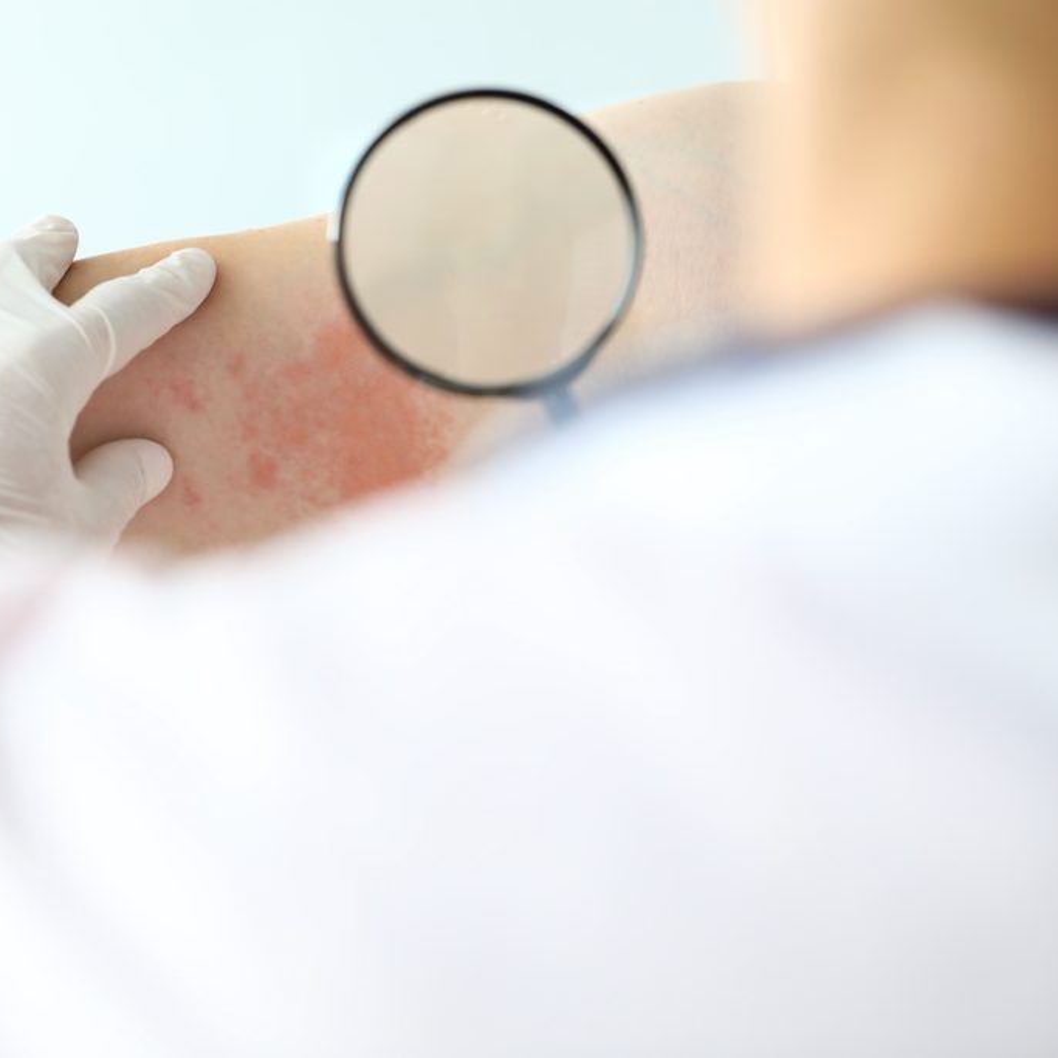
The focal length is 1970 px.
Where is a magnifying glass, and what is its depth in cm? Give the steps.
Position in the image: (488, 245)
Edge pixels: (419, 106), (573, 409)
Apparent size = √((573 - 419)² + (409 - 106)²) = 340 px
Real size ≈ 9.1 cm
Depth = focal length × real size / apparent size = 1970 × 9.1 / 340 = 52.7 cm
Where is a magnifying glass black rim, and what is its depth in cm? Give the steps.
Position in the image: (597, 340)
Edge pixels: (482, 394), (518, 92)
Apparent size = √((518 - 482)² + (394 - 92)²) = 304 px
Real size ≈ 7.8 cm
Depth = focal length × real size / apparent size = 1970 × 7.8 / 304 = 50.5 cm
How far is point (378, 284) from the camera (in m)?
0.52
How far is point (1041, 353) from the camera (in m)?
0.38
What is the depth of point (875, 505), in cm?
37.6
